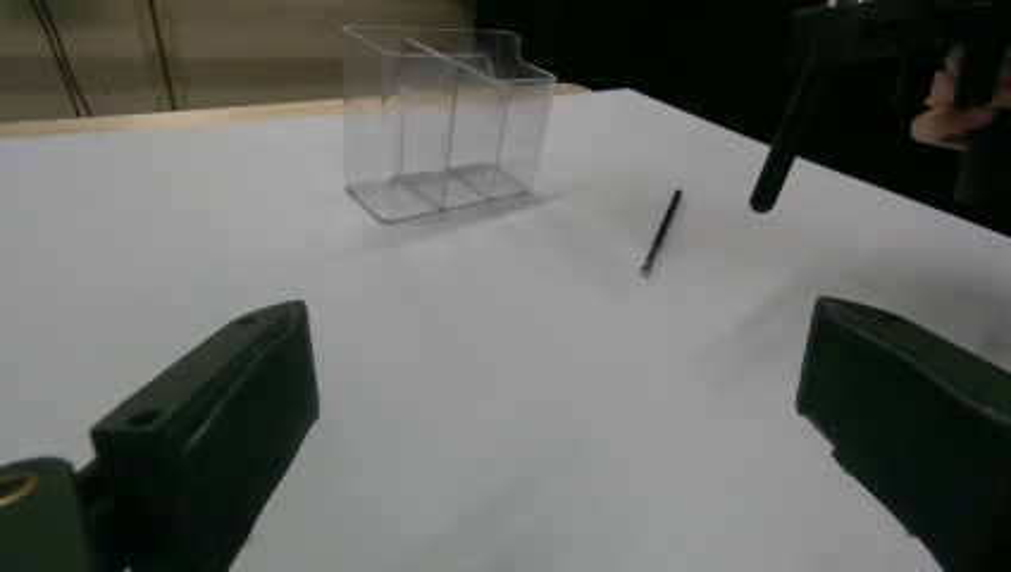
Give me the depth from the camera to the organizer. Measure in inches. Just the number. 11.6
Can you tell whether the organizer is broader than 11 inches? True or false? false
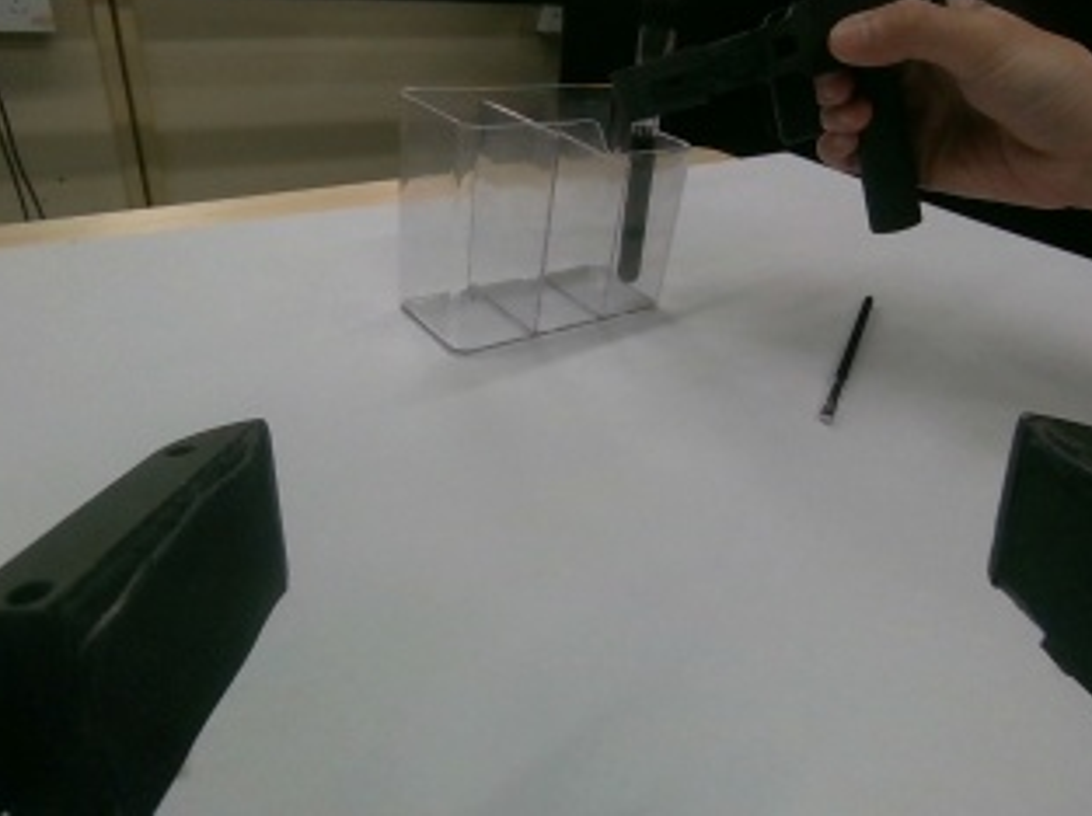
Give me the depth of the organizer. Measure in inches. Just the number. 12.6
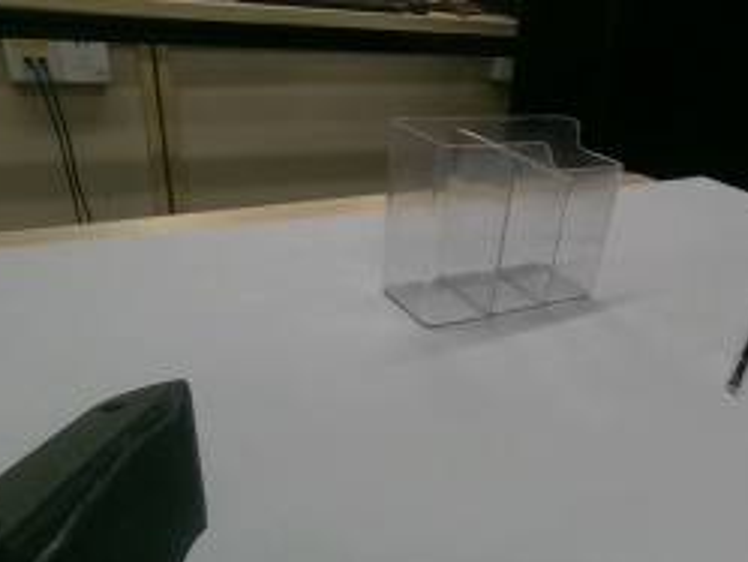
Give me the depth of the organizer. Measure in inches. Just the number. 13.2
